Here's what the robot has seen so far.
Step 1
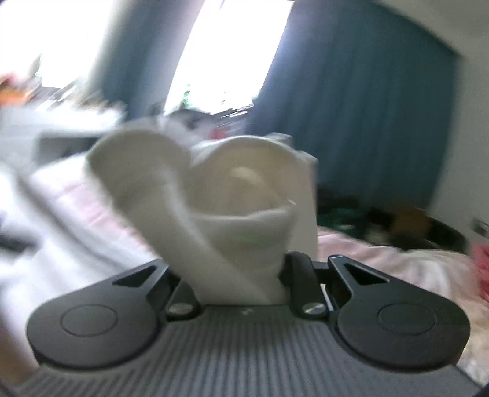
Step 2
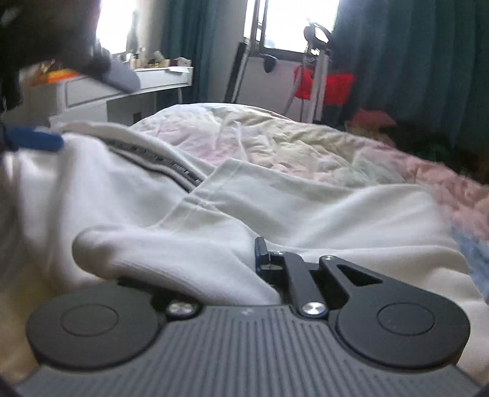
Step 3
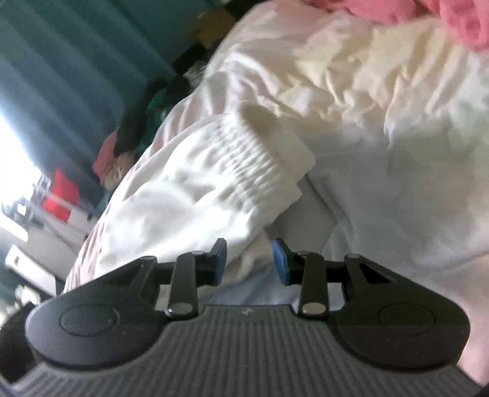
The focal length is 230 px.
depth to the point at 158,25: 4.0 feet.
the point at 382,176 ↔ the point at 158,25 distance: 5.8 feet.
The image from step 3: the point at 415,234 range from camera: 0.5 feet.
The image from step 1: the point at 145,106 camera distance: 5.7 feet.
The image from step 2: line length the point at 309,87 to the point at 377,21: 2.7 feet.
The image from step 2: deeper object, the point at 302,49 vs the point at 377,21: The point at 302,49.
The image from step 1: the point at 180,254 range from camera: 0.2 feet.
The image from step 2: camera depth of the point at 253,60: 5.3 feet.
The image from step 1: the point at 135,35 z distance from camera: 5.0 feet.
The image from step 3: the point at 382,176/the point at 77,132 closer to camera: The point at 382,176.
